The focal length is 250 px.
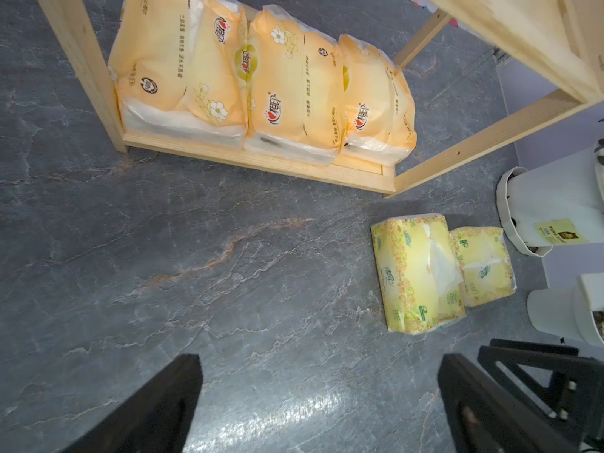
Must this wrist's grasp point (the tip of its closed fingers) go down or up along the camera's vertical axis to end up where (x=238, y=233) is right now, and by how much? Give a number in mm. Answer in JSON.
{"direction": "up", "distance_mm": 42}

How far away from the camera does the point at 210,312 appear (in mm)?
238

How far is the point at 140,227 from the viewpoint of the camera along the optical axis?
0.230m

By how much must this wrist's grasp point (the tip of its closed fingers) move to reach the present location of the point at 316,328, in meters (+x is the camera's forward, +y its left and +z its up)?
(0.179, -0.011, -0.054)

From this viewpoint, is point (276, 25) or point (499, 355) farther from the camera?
point (276, 25)

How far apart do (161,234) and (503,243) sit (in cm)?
45.0

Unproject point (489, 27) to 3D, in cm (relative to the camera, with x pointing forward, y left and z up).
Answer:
(11.5, -9.0, 8.9)

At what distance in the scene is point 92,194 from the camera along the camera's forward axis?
0.726ft

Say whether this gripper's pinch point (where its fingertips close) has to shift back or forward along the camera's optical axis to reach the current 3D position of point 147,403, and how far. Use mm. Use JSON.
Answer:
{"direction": "back", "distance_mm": 19}

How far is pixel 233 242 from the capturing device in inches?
10.17

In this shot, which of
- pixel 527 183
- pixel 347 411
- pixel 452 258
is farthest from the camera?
pixel 527 183

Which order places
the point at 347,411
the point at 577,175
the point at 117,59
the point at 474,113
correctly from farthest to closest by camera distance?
the point at 474,113 → the point at 577,175 → the point at 347,411 → the point at 117,59

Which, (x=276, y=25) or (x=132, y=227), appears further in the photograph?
(x=276, y=25)

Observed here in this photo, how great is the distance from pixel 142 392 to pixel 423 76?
0.537m

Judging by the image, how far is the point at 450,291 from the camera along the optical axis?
0.982 feet

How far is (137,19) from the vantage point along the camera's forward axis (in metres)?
0.204

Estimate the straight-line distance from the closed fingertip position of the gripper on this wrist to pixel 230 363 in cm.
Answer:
17.2

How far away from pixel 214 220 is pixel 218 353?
11.5 centimetres

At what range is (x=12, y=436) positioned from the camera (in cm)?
18.1

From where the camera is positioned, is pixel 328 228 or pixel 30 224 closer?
pixel 30 224

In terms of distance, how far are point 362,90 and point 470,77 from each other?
0.397 meters

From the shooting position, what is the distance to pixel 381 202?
0.345m

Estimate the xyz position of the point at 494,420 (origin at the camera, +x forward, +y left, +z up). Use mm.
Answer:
(64, -50, -47)

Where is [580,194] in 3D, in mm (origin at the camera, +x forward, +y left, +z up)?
(352, -411, 45)

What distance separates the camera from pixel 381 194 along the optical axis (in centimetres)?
34.7

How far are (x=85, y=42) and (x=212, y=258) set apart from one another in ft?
0.538

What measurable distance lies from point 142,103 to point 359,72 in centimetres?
21.3
